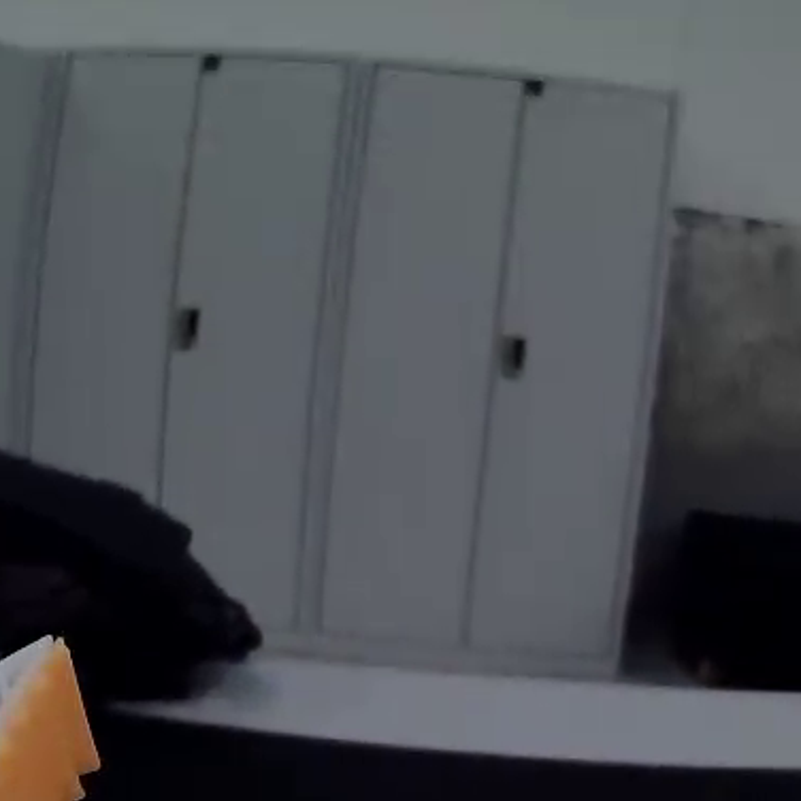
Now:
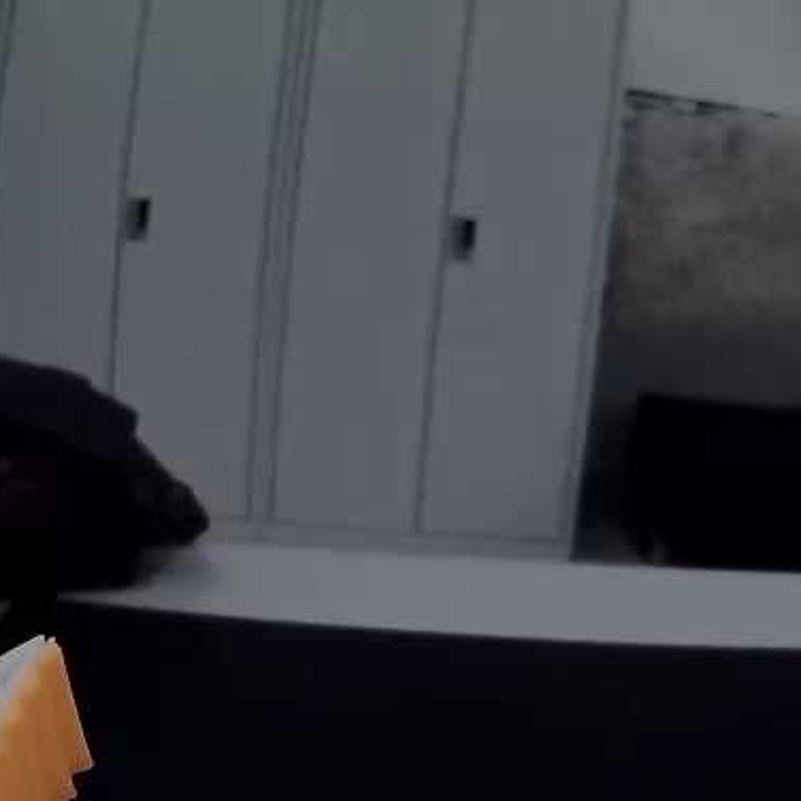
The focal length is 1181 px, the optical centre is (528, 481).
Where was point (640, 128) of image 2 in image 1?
[689, 247]
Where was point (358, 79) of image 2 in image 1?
[409, 194]
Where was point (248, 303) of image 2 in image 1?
[298, 418]
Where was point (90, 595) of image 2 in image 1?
[140, 706]
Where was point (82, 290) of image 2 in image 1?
[131, 399]
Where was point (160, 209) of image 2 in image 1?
[210, 320]
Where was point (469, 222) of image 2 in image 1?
[520, 341]
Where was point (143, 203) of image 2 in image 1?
[193, 313]
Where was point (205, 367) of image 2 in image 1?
[255, 480]
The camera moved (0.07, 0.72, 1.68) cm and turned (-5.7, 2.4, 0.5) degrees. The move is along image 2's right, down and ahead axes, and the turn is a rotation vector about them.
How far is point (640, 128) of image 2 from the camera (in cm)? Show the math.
In image 1: (689, 247)
Lens distortion: too large to triangulate
Depth ≈ 396.5 cm
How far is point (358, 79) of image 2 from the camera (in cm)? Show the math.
In image 1: (409, 194)
Lens distortion: too large to triangulate
Depth ≈ 329.4 cm
